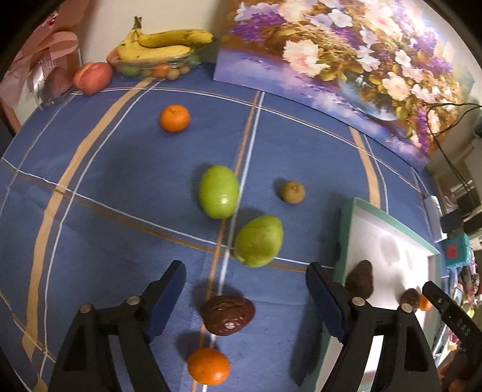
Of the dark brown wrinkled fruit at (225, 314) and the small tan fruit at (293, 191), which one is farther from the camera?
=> the small tan fruit
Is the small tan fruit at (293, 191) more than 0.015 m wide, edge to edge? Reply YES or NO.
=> YES
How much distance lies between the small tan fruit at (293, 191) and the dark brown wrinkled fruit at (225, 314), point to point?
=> about 13.7 cm
